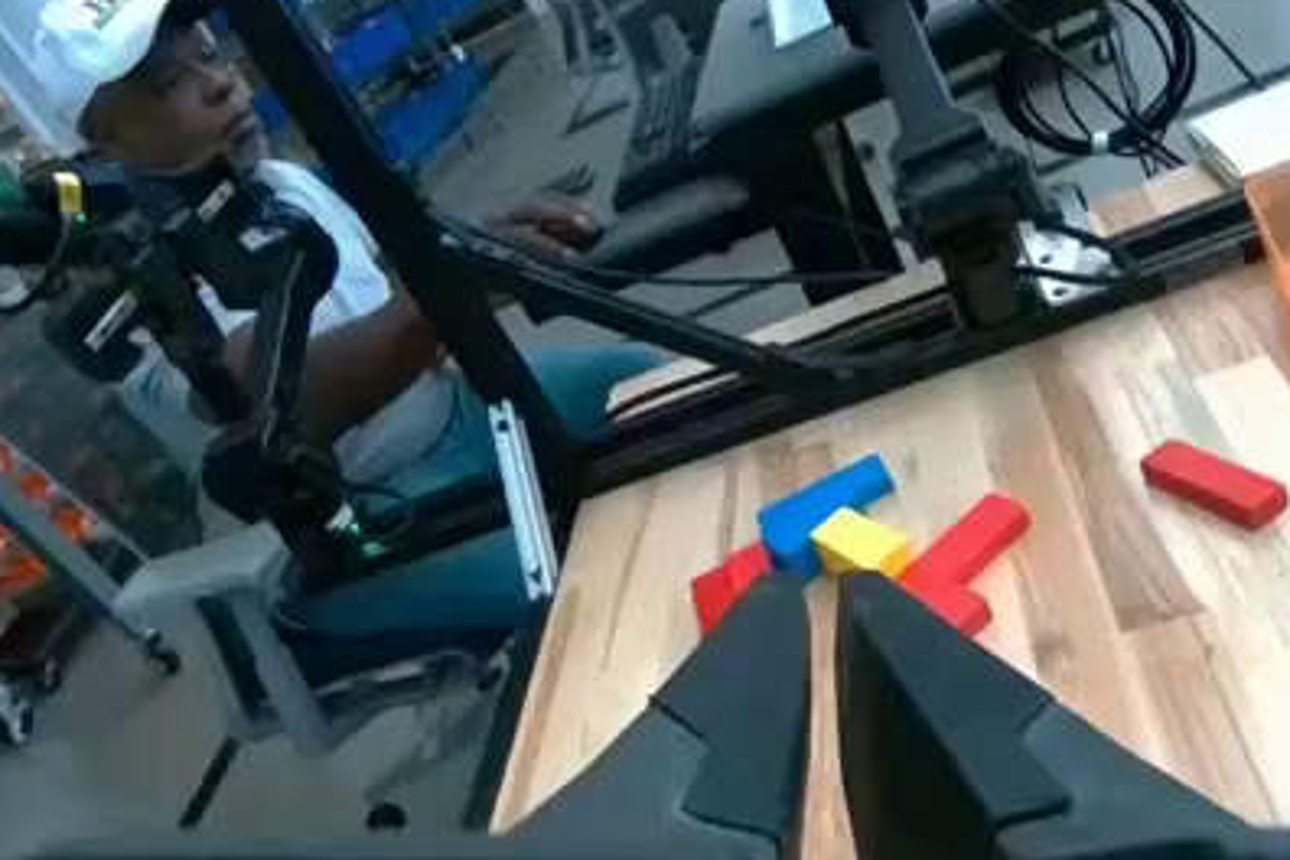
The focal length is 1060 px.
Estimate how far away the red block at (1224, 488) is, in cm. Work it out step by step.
Physical span ≈ 7.2 cm
Edge pixels: (1152, 456), (1277, 512)
Apparent span = √((1277 - 1152)² + (512 - 456)²) = 137 px
Depth = focal length · physical span / apparent span = 1060 · 7.2 / 137 = 55.7 cm
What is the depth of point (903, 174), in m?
0.72
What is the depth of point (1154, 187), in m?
0.84
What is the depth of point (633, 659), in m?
0.67
